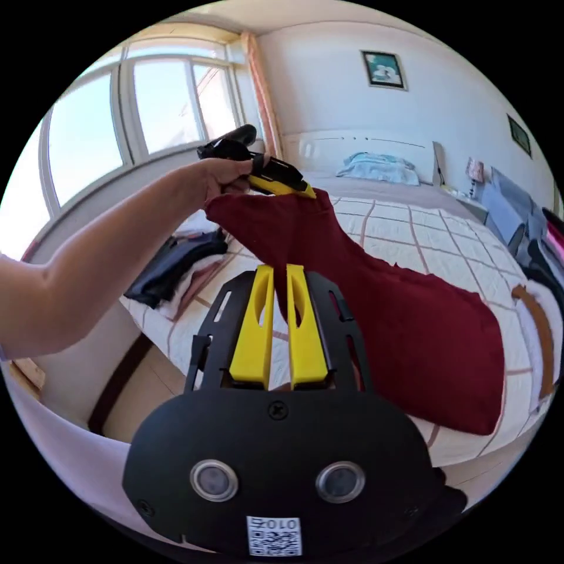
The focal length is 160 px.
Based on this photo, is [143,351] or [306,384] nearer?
[306,384]

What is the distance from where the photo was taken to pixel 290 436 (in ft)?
0.124

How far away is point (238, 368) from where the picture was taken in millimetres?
62

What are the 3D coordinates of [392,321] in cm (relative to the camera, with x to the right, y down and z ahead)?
(20.6, 6.1, 26.6)

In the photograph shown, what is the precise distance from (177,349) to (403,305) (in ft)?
1.796

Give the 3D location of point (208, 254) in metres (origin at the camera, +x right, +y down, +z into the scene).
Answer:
(-0.237, -0.107, 0.490)

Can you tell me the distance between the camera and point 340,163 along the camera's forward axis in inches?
69.32

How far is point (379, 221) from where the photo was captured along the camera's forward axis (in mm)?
618

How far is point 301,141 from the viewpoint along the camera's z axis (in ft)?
5.933

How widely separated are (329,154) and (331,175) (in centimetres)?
59.6

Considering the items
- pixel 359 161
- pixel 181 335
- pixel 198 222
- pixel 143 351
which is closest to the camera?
pixel 181 335

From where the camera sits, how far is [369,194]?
36.91 inches

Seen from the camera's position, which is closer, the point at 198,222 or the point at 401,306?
the point at 401,306

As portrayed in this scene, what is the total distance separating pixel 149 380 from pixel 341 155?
323.1cm

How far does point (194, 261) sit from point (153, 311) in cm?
24.2

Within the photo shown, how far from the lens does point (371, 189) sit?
3.391 ft

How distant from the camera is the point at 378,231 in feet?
1.808

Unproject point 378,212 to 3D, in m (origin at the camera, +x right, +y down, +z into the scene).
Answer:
(0.476, -0.377, 0.689)

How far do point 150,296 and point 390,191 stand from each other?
1577 millimetres

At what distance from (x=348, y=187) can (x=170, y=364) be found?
200.8 cm

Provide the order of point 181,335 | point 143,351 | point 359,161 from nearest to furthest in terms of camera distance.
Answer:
1. point 181,335
2. point 143,351
3. point 359,161

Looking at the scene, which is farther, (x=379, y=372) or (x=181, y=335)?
(x=181, y=335)

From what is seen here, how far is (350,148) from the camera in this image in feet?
5.228
